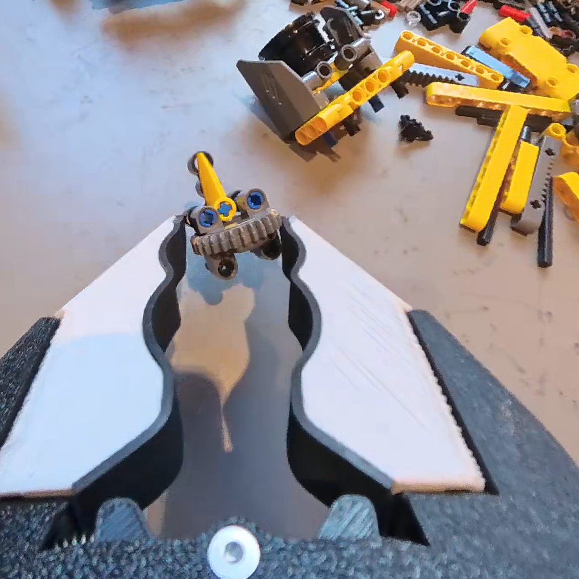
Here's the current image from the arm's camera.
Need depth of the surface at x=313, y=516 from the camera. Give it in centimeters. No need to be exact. 15 centimeters
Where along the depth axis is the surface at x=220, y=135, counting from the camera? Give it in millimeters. 200 millimeters
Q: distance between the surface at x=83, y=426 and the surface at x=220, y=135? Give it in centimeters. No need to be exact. 16 centimeters
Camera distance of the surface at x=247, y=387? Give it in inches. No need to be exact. 6 inches
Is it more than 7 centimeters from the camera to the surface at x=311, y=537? yes
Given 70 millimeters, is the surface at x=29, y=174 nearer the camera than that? no
